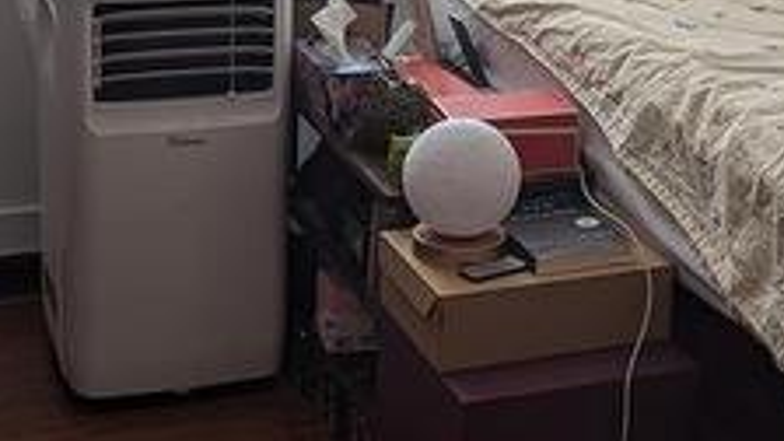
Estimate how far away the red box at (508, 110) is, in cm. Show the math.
Endpoints: (408, 57), (575, 174)
True size ≈ 27.7 cm
Apparent size = √((575 − 408)² + (174 − 57)²) = 204 px
Focal length ≈ 1650 px
Depth = focal length × true size ÷ apparent size = 1650 × 27.7 ÷ 204 = 224.0 cm
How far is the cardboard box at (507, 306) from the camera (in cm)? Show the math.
Endpoints: (377, 295), (669, 316)
True size ≈ 36.1 cm
Apparent size = √((669 − 377)² + (316 − 295)²) = 293 px
Depth = focal length × true size ÷ apparent size = 1650 × 36.1 ÷ 293 = 203.3 cm
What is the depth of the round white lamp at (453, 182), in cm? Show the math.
Endpoints: (459, 117), (459, 263)
True size ≈ 18.2 cm
Apparent size = 263 − 117 = 146 px
Depth = focal length × true size ÷ apparent size = 1650 × 18.2 ÷ 146 = 205.7 cm
